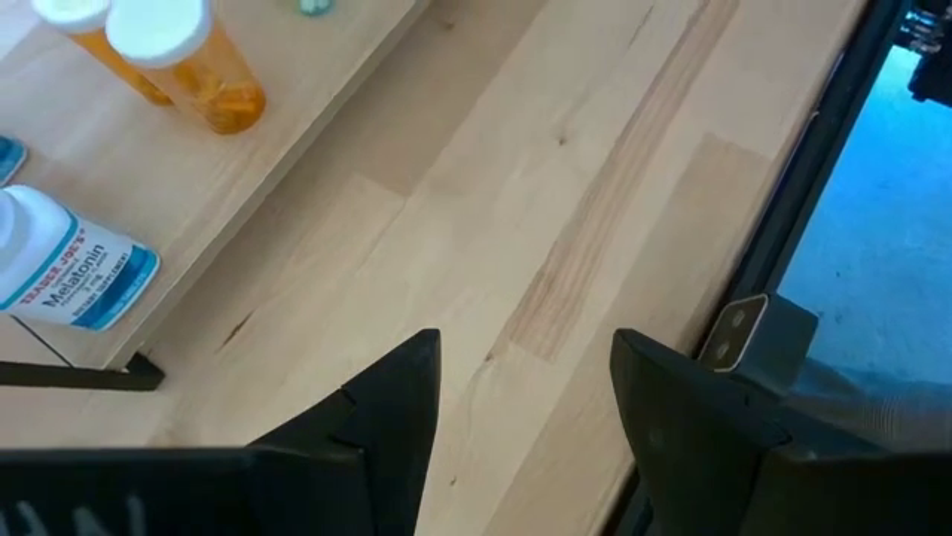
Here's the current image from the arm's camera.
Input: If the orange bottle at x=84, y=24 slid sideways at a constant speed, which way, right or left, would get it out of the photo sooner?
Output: Left.
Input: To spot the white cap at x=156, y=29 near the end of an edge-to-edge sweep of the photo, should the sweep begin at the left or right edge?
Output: Right.
